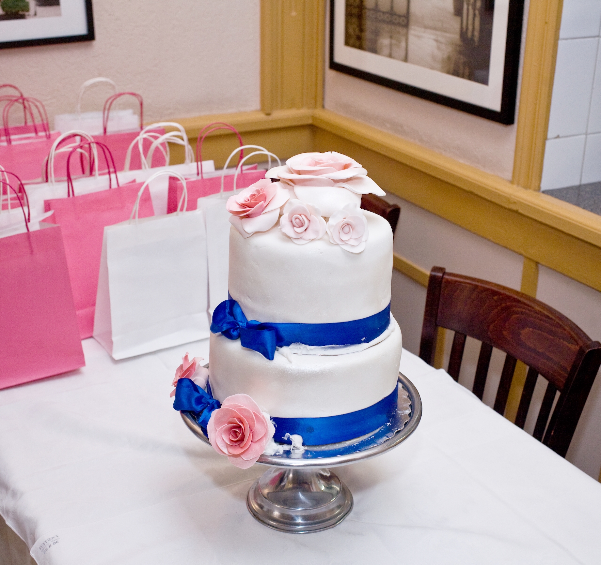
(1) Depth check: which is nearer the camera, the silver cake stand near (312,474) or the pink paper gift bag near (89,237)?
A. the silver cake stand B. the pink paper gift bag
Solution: A
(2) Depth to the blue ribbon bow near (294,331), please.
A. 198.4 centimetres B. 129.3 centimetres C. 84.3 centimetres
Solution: B
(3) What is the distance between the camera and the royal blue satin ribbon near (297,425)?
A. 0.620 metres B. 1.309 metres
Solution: B
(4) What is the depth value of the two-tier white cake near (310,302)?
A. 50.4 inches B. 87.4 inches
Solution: A
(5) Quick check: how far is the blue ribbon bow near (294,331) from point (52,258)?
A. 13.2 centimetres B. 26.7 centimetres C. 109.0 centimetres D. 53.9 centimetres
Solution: D
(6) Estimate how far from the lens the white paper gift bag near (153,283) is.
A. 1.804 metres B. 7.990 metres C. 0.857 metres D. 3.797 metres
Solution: A
